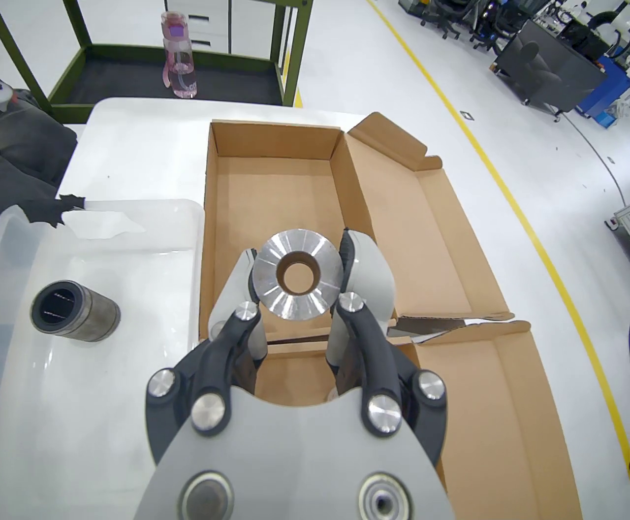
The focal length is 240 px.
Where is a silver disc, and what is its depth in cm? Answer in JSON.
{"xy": [294, 246], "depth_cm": 11.3}
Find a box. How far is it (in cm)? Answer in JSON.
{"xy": [372, 179], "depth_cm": 37.2}
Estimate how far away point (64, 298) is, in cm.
22.3
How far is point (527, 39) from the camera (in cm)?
221.0
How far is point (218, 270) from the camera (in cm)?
32.0
